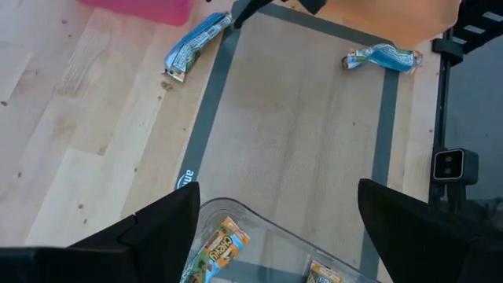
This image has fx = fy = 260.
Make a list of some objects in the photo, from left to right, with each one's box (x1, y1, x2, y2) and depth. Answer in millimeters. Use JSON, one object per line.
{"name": "blue snack bar wrapper", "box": [164, 13, 232, 82], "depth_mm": 357}
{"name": "blue snack bar wrapper", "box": [180, 217, 250, 283], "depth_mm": 310}
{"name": "clear plastic bin", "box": [188, 198, 376, 283], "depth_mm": 335}
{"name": "clear plastic bin", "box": [320, 0, 460, 49], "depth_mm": 396}
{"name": "blue snack bar wrapper", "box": [342, 43, 423, 73], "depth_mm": 400}
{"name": "small black camera", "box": [433, 149, 479, 185], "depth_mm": 351}

